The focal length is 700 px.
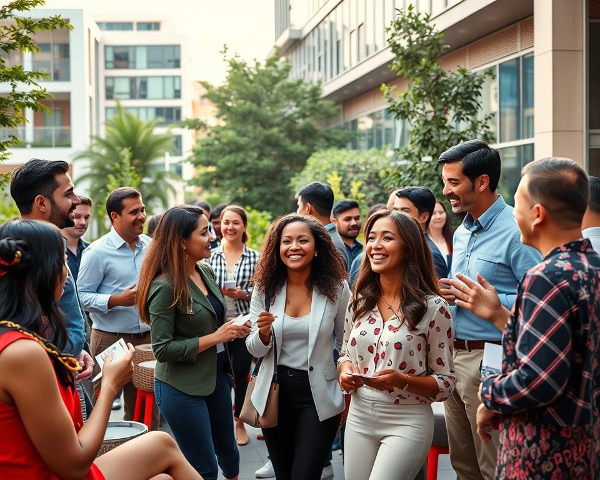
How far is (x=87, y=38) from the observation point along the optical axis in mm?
45656

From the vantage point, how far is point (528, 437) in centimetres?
266

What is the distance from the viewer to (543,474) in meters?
2.61

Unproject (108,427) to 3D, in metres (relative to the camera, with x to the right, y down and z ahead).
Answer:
(-1.12, 1.10, 4.10)

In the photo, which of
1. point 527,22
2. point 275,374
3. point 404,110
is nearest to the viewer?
point 275,374

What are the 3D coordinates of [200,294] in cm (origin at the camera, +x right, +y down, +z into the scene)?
(-65, 35, 459)

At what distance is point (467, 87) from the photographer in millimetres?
11641

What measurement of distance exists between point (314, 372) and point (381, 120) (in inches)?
818

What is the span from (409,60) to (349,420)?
888cm

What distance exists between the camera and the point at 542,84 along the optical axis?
12.1 meters

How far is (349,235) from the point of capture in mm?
7344

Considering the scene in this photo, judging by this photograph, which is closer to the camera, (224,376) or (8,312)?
(8,312)

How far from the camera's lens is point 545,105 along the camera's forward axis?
12055 millimetres

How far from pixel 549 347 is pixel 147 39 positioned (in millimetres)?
65741

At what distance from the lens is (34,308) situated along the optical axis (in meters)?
2.81

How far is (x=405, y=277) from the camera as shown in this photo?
3.99 m

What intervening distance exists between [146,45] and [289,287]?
63.4 metres

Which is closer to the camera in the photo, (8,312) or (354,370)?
(8,312)

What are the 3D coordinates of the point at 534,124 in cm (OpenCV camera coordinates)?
(449, -221, 1345)

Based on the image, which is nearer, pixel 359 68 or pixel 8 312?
pixel 8 312

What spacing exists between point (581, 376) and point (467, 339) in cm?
161

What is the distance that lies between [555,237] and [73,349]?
272cm

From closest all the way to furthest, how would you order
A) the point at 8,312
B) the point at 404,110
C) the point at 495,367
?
the point at 8,312
the point at 495,367
the point at 404,110
